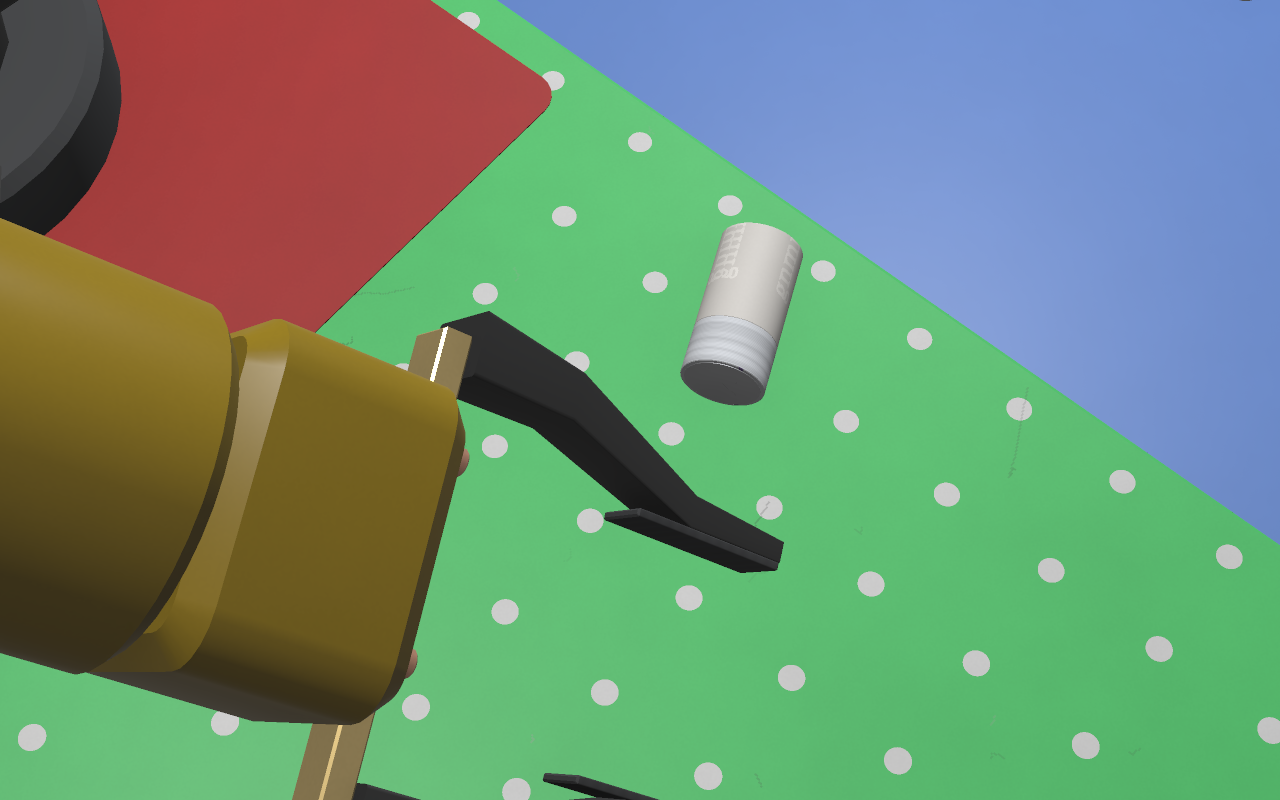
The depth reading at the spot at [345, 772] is 33.2 centimetres.
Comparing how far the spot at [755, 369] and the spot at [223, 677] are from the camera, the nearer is the spot at [223, 677].
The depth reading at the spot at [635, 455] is 37.1 centimetres.
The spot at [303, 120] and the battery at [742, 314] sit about 16.6 centimetres from each other.
